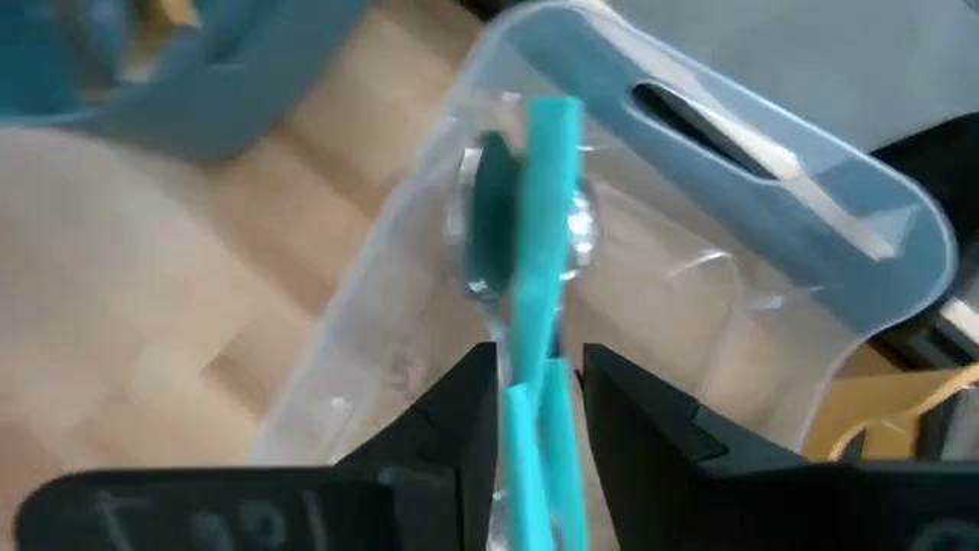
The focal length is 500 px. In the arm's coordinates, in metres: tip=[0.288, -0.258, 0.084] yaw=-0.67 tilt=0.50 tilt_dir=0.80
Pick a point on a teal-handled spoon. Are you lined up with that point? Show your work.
Teal-handled spoon: at (539, 276)
Spot straight below the gripper: (522, 354)
Offset right in the picture ~ 0.005 m
Offset up in the picture ~ 0.026 m
Picture right, in the arm's axes = (cos(yaw), sin(yaw)) = (cos(-0.67), sin(-0.67)) = (0.784, -0.621)
Picture up, in the arm's axes = (-sin(yaw), cos(yaw)) = (0.621, 0.784)
Move = offset right * picture right + offset up * picture up = 0.005 * (0.784, -0.621) + 0.026 * (0.621, 0.784) = (0.020, 0.017) m
Goal = tip + move = (0.288, -0.258) + (0.020, 0.017) = (0.308, -0.241) m
Length of the move = sqrt(0.020**2 + 0.017**2) = 0.026 m
Lined up (within 0.02 m)? 0.026 >= 0.02, so no
